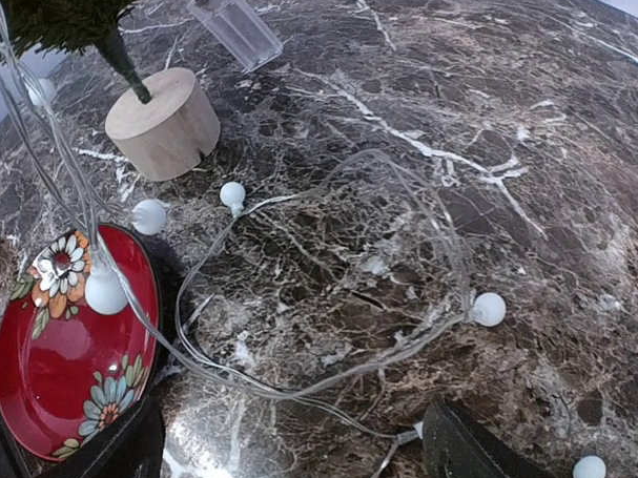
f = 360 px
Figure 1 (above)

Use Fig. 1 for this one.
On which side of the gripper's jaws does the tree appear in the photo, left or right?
left
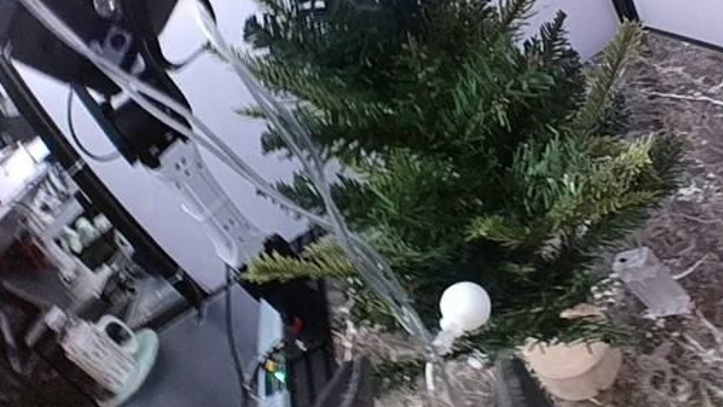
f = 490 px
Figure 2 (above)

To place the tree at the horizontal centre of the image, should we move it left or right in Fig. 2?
left
